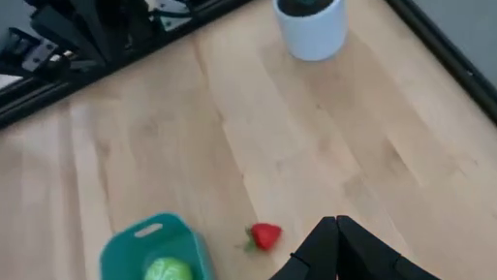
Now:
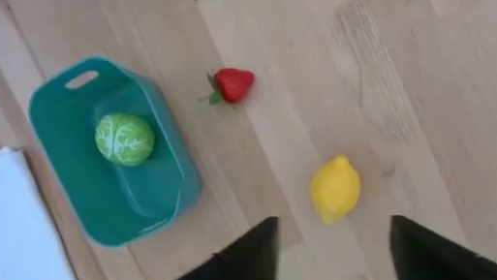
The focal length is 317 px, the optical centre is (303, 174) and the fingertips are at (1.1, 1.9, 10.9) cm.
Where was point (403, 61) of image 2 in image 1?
[398, 216]
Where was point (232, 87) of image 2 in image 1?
[265, 237]
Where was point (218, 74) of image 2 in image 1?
[254, 227]
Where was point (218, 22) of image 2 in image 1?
[257, 190]
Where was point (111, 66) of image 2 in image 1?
[176, 220]
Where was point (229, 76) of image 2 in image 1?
[262, 228]
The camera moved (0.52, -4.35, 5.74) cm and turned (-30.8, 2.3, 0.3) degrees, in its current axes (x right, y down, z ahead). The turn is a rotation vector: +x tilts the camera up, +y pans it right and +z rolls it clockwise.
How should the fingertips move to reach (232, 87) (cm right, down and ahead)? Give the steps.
In image 1: (265, 237)
Lens distortion: small
Without the rotation = (265, 237) rotated by (30.8, -2.3, -0.3) degrees = (250, 61)
Parallax in y = 61 - 87 = -26 px
Pixels from centre = 61 - 174 = -113 px
Depth = (focal length × move down - pixels from centre × move ahead) / parallax = (317 × (-4.35) - (-113) × 5.74) / (-26) = (-1378.95 - (-648.62)) / (-26) = -730.33 / (-26) = 28.1 cm
Right of the camera = (x - centre x) × depth / focal length = (232 - 303) × 28.1 / 317 = -6.3 cm
Down from the camera = (y - centre y) × depth / focal length = (87 - 174) × 28.1 / 317 = -7.7 cm
From the fingertips = (right, down, depth) - fingertips = (-6.3, -7.7, 28.1) - (1.1, 1.9, 10.9) = (-7.4, -9.6, 17.2) cm
If I closed now, would that point be between the fingertips? no
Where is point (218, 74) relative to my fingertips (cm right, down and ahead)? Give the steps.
In image 1: (254, 227)
Lens distortion: small
Without the rotation = (254, 227) rotated by (30.8, -2.3, -0.3) degrees = (237, 50)
Parallax in y = 50 - 74 = -24 px
Pixels from centre = 50 - 174 = -124 px
Depth = (focal length × move down - pixels from centre × move ahead) / parallax = (317 × (-4.35) - (-124) × 5.74) / (-24) = (-1378.95 - (-711.76)) / (-24) = -667.19 / (-24) = 27.8 cm
Right of the camera = (x - centre x) × depth / focal length = (218 - 303) × 27.8 / 317 = -7.5 cm
Down from the camera = (y - centre y) × depth / focal length = (74 - 174) × 27.8 / 317 = -8.8 cm
From the fingertips = (right, down, depth) - fingertips = (-7.5, -8.8, 27.8) - (1.1, 1.9, 10.9) = (-8.6, -10.7, 16.9) cm
If I closed now, would that point be between the fingertips? no
